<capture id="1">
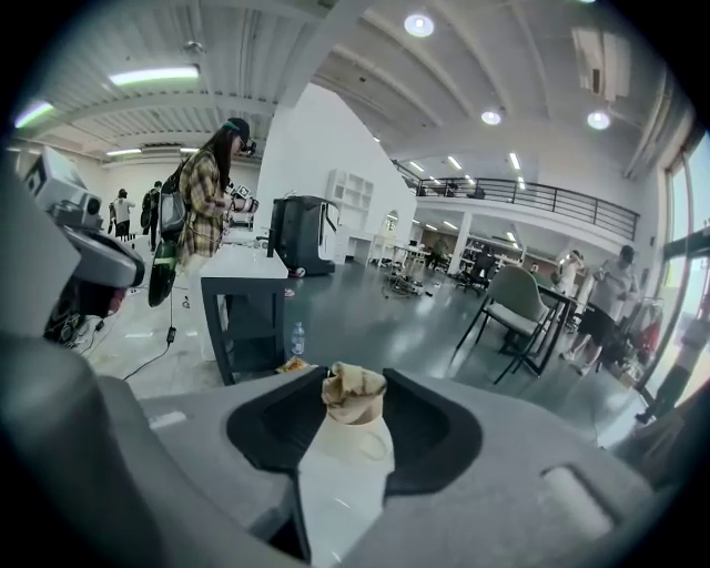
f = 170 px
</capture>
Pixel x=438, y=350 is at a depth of 1.25 m.
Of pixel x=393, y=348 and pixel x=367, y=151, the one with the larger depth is pixel x=367, y=151.
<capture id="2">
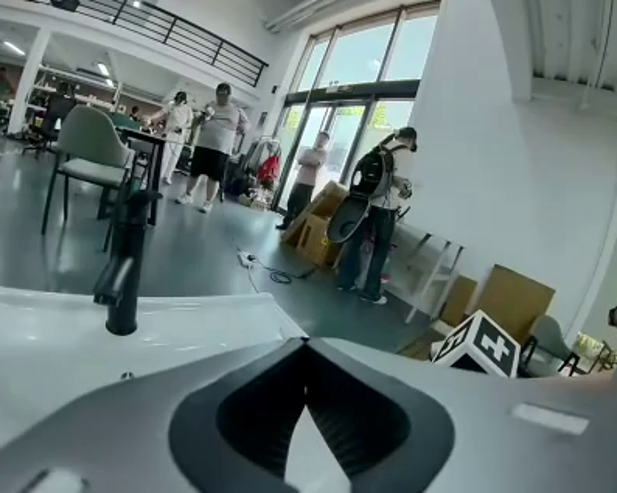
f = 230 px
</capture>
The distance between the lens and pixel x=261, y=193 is 4.52 m.
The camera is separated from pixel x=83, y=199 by 1.61 m.
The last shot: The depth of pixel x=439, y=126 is 2.28 m.
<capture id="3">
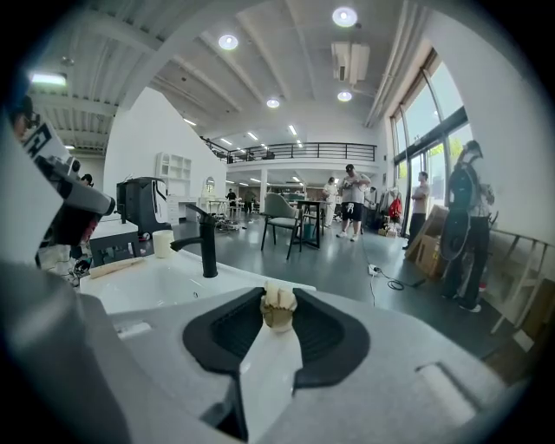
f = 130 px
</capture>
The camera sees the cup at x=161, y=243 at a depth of 0.39 m.
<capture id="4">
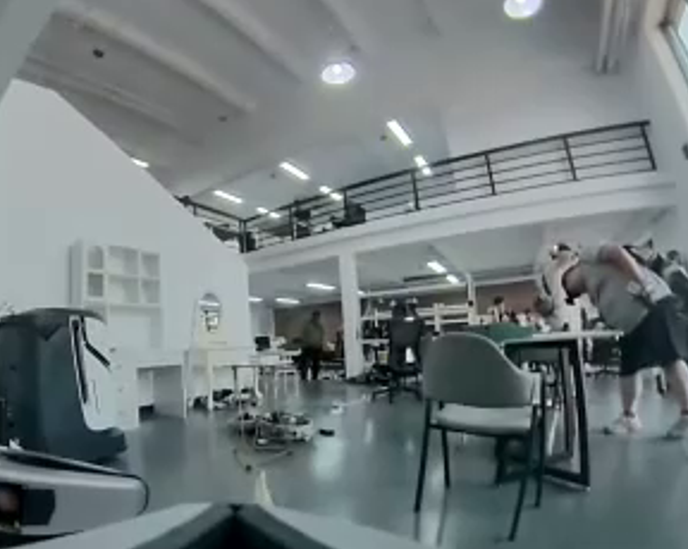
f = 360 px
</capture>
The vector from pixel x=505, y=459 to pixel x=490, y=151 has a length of 5.32 m.
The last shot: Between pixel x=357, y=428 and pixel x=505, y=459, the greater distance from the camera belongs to pixel x=357, y=428.
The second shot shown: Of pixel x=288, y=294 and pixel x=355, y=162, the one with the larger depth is pixel x=355, y=162.
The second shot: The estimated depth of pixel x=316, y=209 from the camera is 2.63 m.
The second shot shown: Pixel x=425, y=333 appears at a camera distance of 1.79 m.
